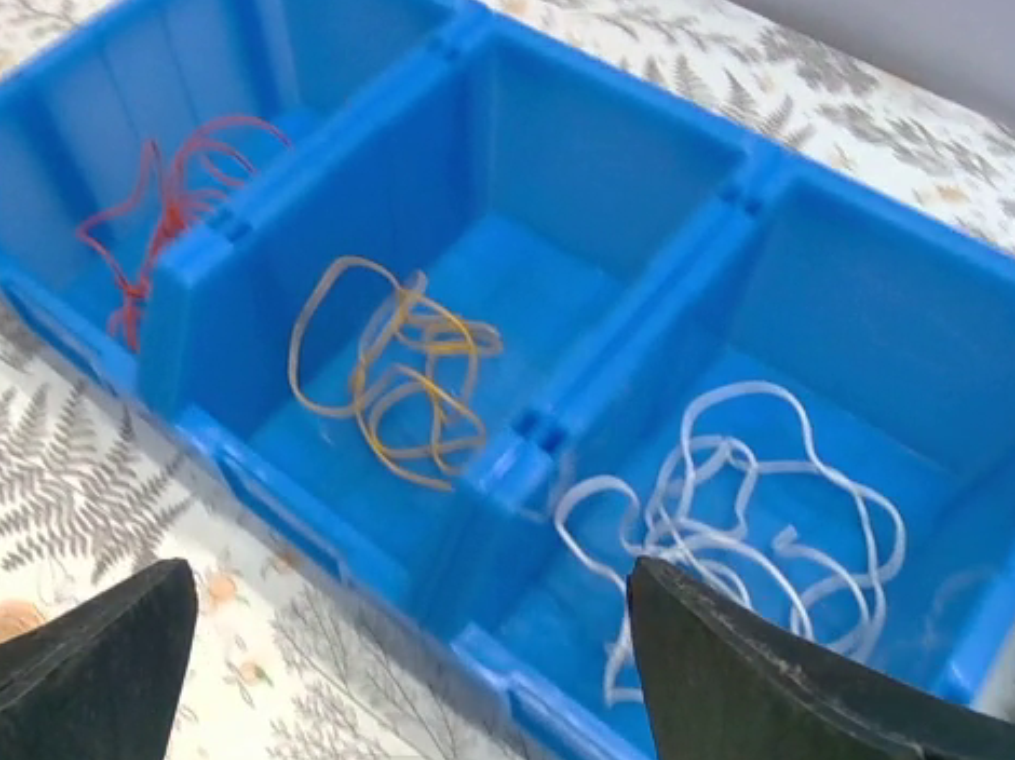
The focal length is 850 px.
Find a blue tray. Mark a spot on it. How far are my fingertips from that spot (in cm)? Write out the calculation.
Where the fingertips would meet: at (409, 581), depth ≈ 14.9 cm
Blue tray: at (903, 333), depth ≈ 35.3 cm
Ahead = object depth - fingertip depth = 35.3 - 14.9 = 20.4 cm
Right of the fingertips ≈ 20.5 cm
Down from the fingertips ≈ -7.7 cm
Total distance = √(ahead² + right² + down²) = √(20.4² + 20.5² + (-7.7)²) = 29.9 cm
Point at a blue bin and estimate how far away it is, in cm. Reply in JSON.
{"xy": [946, 365], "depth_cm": 34.9}
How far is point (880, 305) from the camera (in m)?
0.35
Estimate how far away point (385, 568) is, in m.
0.33
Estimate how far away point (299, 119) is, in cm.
52.2
